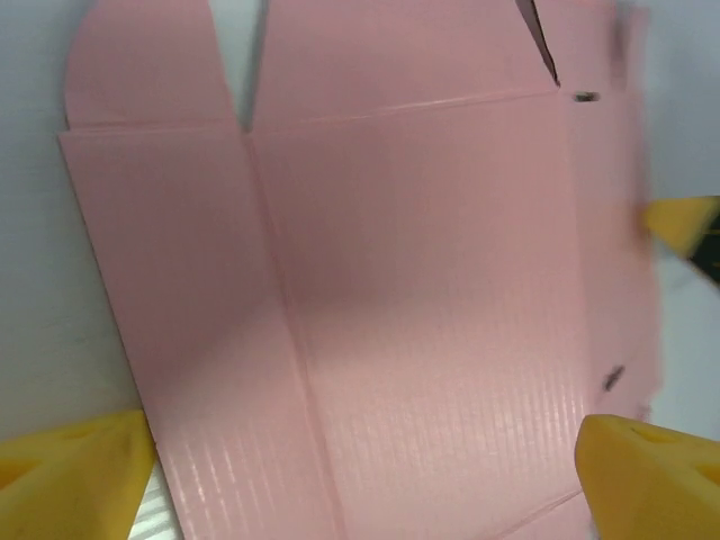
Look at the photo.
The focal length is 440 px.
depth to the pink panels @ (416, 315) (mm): 140
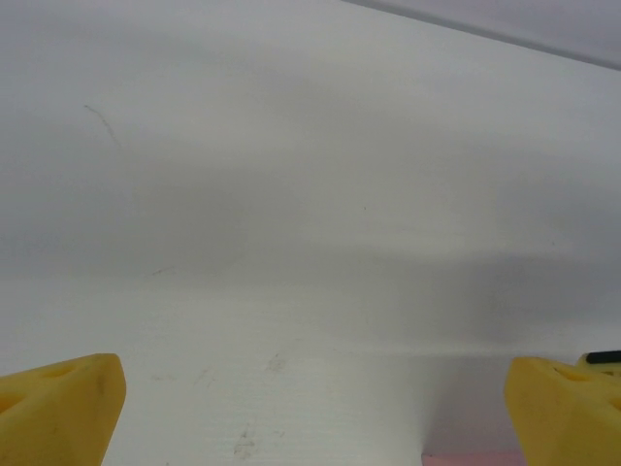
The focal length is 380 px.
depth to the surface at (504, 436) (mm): 272
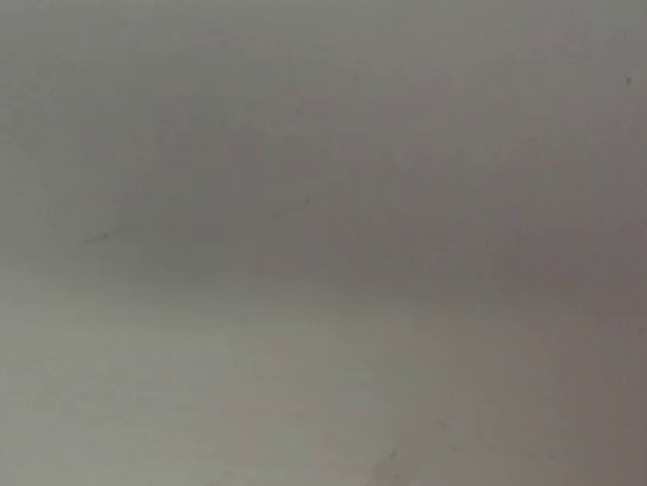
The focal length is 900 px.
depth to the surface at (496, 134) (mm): 270
